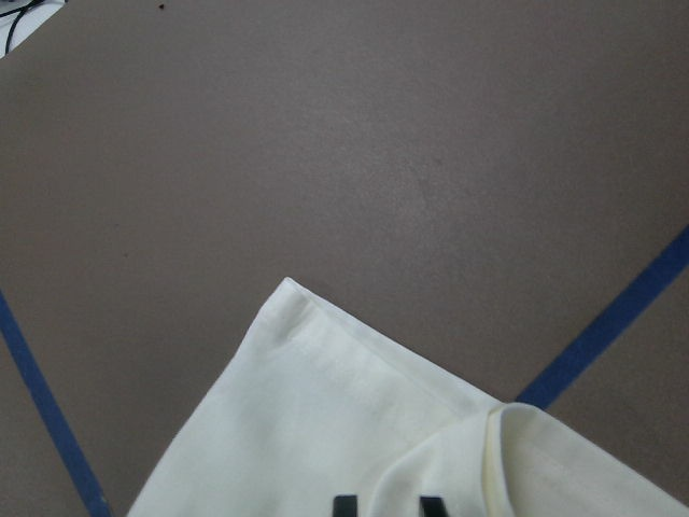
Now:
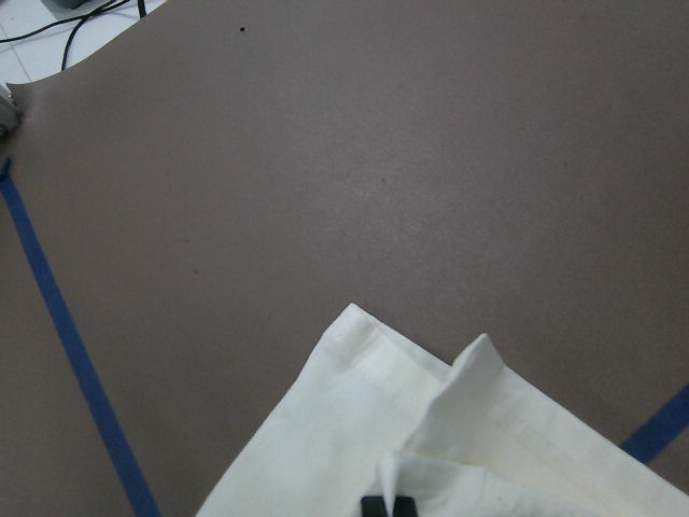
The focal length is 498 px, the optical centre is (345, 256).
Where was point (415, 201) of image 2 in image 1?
[342, 168]
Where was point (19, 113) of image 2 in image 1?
out of view
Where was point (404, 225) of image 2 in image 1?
[332, 193]
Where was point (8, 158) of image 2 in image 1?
out of view
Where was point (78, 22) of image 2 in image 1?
[17, 14]
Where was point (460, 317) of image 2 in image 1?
[390, 280]
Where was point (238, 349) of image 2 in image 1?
[178, 334]
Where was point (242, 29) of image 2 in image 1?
[162, 7]
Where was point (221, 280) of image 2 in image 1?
[157, 267]
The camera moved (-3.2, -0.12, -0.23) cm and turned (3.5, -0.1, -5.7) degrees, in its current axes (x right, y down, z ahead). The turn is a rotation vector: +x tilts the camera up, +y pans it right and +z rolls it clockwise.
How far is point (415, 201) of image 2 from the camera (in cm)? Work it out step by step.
In image 1: (342, 168)
Lens distortion: small
Corrected for the turn = (342, 168) rotated by (-3.5, 0.1, 5.7) degrees = (350, 199)
Disparity in x = 350 - 415 = -65 px
Pixels from centre = 350 - 345 = 5 px
Depth = (focal length * move right - pixels from centre * move ahead) / disparity = (498 * (-3.2) - 5 * (-0.23)) / (-65) = (-1593.6 - (-1.15)) / (-65) = -1592.45 / (-65) = 24.5 cm
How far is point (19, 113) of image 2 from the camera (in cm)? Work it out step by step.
In image 1: out of view, so can't triangulate
Estimated depth: about 34.4 cm
